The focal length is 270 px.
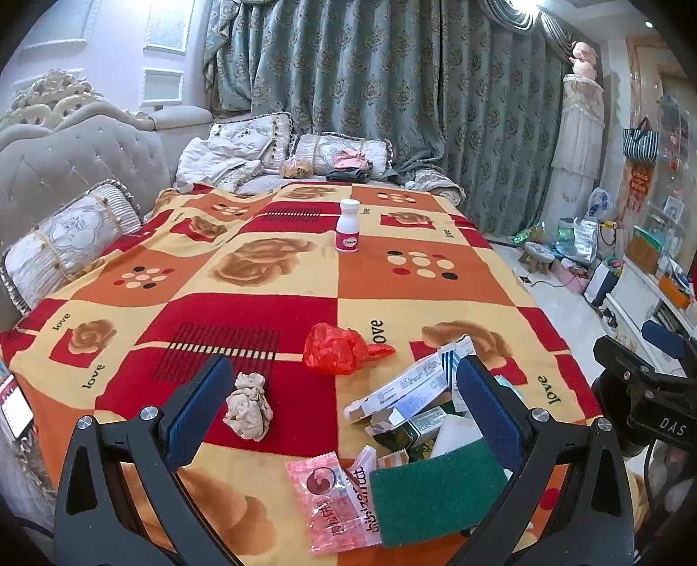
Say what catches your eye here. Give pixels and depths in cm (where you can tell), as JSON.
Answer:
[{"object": "red plastic bag", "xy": [336, 348], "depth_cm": 26.9}, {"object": "crumpled beige tissue", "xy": [248, 407], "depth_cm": 21.8}, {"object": "patterned blanket", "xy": [270, 314], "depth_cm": 38.7}, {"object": "padded headboard", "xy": [74, 161]}, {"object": "pink wrapper", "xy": [333, 501], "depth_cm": 16.0}]

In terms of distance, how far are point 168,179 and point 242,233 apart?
109.0 centimetres

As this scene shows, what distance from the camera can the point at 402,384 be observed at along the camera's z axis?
0.25 meters

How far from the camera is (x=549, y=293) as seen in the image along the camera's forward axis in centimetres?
143.3

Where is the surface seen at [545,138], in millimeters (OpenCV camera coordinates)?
(1786, -1308, 1624)

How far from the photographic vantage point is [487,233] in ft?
7.16

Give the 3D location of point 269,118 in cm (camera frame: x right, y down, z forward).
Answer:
(-56.0, -123.3, 166.3)

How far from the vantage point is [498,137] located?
1706 millimetres

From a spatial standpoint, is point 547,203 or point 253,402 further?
point 547,203

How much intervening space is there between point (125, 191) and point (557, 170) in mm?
2987

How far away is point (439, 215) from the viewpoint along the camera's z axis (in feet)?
2.77

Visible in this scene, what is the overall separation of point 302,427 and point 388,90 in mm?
2031

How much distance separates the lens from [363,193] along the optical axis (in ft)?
3.24

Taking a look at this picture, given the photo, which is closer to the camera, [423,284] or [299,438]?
[299,438]

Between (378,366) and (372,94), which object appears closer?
(378,366)

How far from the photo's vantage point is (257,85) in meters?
1.54

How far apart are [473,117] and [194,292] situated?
2.25 m

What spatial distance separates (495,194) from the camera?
1991mm
